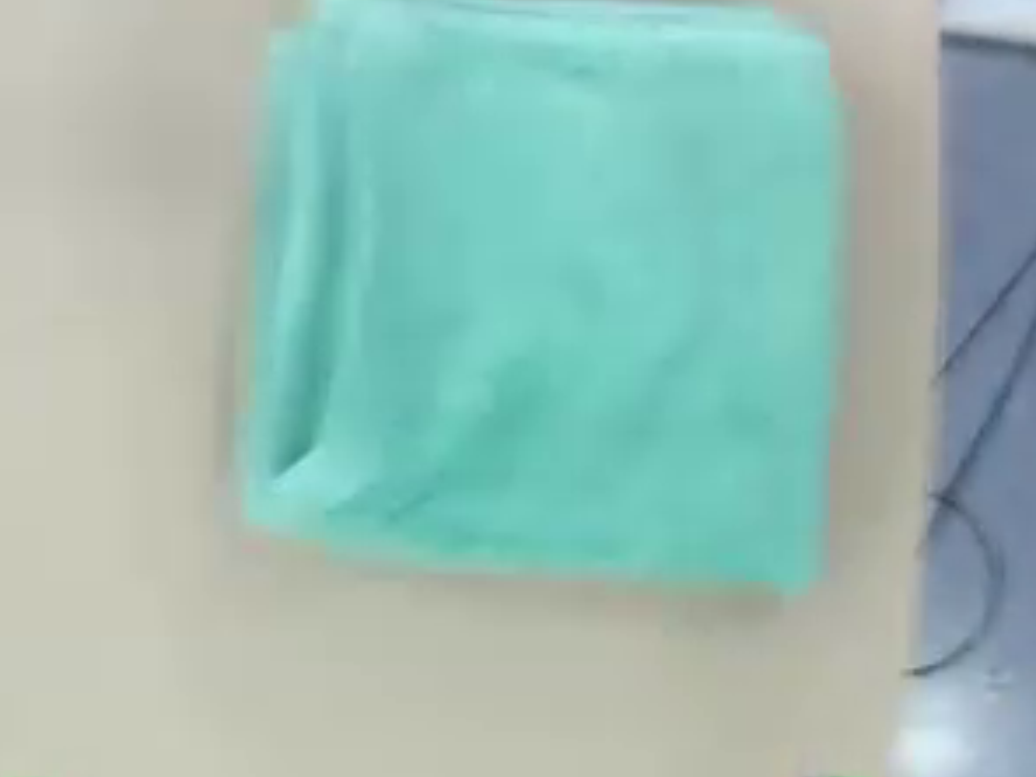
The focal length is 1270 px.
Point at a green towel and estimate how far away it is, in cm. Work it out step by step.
Position in the image: (540, 292)
Endpoints: (257, 231), (846, 284)
Apparent span = √((846 - 257)² + (284 - 231)²) = 591 px
Physical span ≈ 18.1 cm
Depth = focal length × physical span / apparent span = 1270 × 18.1 / 591 = 38.9 cm
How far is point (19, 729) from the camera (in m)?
0.432
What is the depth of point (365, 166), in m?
0.366
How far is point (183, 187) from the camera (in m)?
0.411
